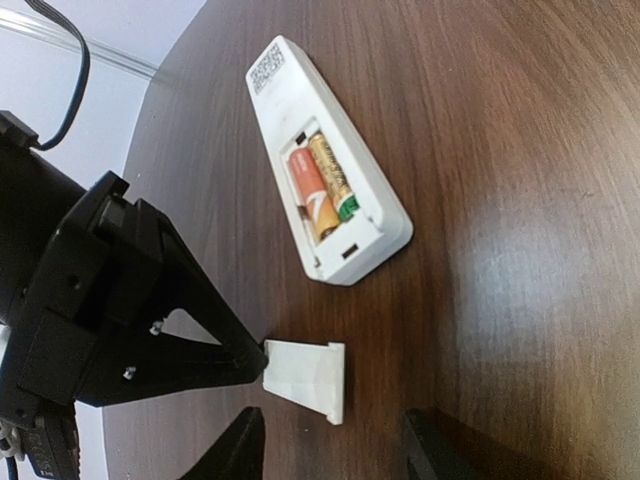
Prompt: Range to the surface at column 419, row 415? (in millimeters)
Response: 84 mm

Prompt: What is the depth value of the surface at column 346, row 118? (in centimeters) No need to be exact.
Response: 14 cm

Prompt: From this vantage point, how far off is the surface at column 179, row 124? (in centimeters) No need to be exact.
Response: 33 cm

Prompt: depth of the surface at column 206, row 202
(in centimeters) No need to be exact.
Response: 23 cm

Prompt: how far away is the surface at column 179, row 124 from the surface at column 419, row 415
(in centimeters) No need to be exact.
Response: 36 cm

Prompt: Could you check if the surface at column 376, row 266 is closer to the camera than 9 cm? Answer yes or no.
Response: no

